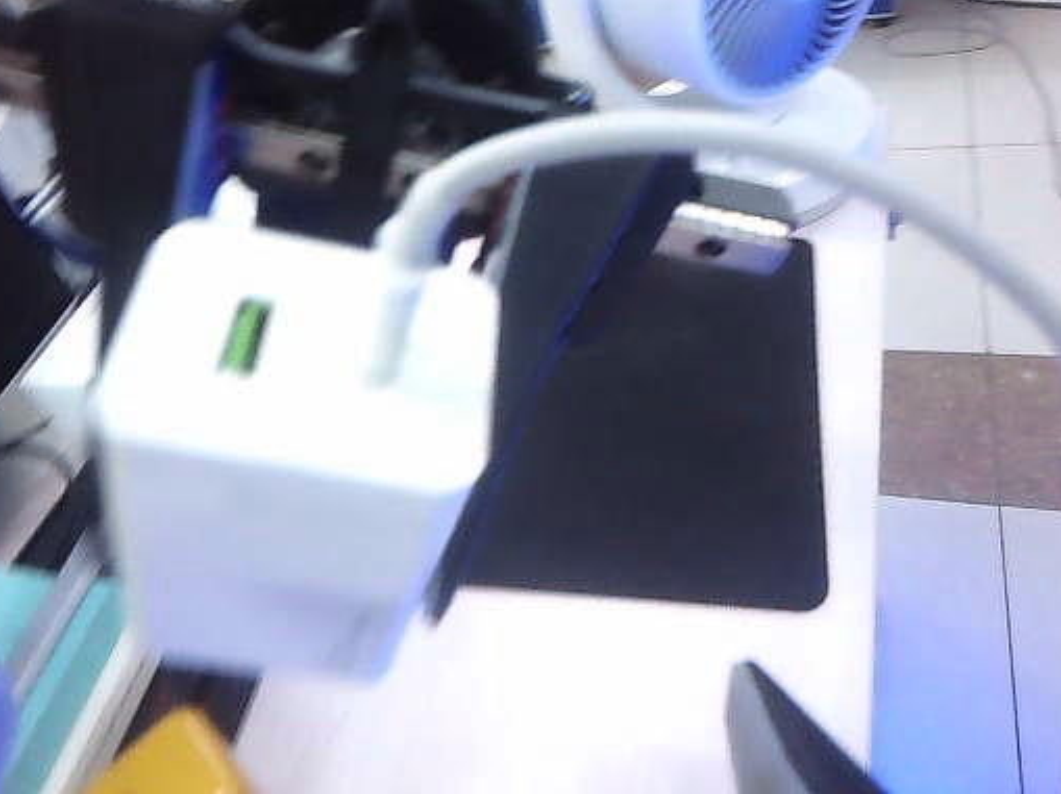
(1) If a robot misplaced the white adapter onto the fan's location, which direction in the image fixes it, left or right?
Solution: left
(2) Does a tool sliding straight from the fan to the white adapter move toward the image's left edge?
Solution: yes
(3) If the photo is rotated 90 degrees clockwise, which ends up farther left: the white adapter or the fan?
Solution: the white adapter
(4) Would the white adapter need a longer hook than the fan to pull it in to the camera?
Solution: no
